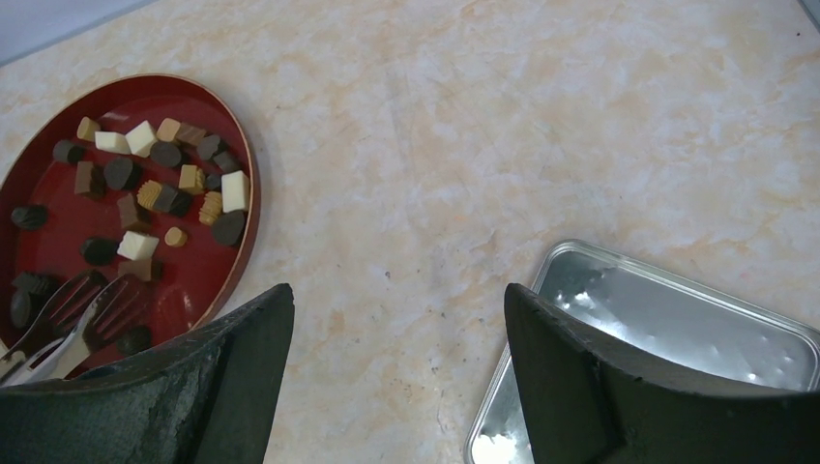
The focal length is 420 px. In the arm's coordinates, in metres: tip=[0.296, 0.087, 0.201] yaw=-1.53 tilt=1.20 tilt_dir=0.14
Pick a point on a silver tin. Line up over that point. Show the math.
Silver tin: pixel (698, 328)
Going straight down, the gripper lands at: (462, 334)
Error right in the picture ≈ 0.164 m
Error up in the picture ≈ 0.000 m
Picture right, in the arm's axes = (cos(yaw), sin(yaw)) = (cos(-1.53), sin(-1.53)) = (0.041, -0.999)
Picture up, in the arm's axes = (-sin(yaw), cos(yaw)) = (0.999, 0.041)
Move = error right × picture right + error up × picture up = 0.164 × (0.041, -0.999) + 0.000 × (0.999, 0.041) = (0.007, -0.164) m
Target = tip + move = (0.296, 0.087) + (0.007, -0.164) = (0.303, -0.077) m
Distance to move = √(0.007² + (-0.164)²) = 0.164 m
Lined up already (within 0.02 m)? 0.164 ≥ 0.02, so no
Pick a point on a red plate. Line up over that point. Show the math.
Red plate: pixel (203, 266)
Going straight down, the gripper lands at: (462, 334)
Error right in the picture ≈ -0.233 m
Error up in the picture ≈ 0.064 m
Picture right, in the arm's axes = (cos(yaw), sin(yaw)) = (cos(-1.53), sin(-1.53)) = (0.041, -0.999)
Picture up, in the arm's axes = (-sin(yaw), cos(yaw)) = (0.999, 0.041)
Move = error right × picture right + error up × picture up = -0.233 × (0.041, -0.999) + 0.064 × (0.999, 0.041) = (0.054, 0.235) m
Target = tip + move = (0.296, 0.087) + (0.054, 0.235) = (0.350, 0.322) m
Distance to move = √(0.054² + 0.235²) = 0.241 m
Lined up already (within 0.02 m)? 0.241 ≥ 0.02, so no
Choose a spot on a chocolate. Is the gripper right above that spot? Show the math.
Chocolate: pixel (124, 171)
Going straight down, the gripper lands at: (462, 334)
Error right in the picture ≈ -0.321 m
Error up in the picture ≈ 0.157 m
Picture right, in the arm's axes = (cos(yaw), sin(yaw)) = (cos(-1.53), sin(-1.53)) = (0.041, -0.999)
Picture up, in the arm's axes = (-sin(yaw), cos(yaw)) = (0.999, 0.041)
Move = error right × picture right + error up × picture up = -0.321 × (0.041, -0.999) + 0.157 × (0.999, 0.041) = (0.144, 0.327) m
Target = tip + move = (0.296, 0.087) + (0.144, 0.327) = (0.440, 0.414) m
Distance to move = √(0.144² + 0.327²) = 0.357 m
Lined up (within 0.02 m)? 0.357 ≥ 0.02, so no
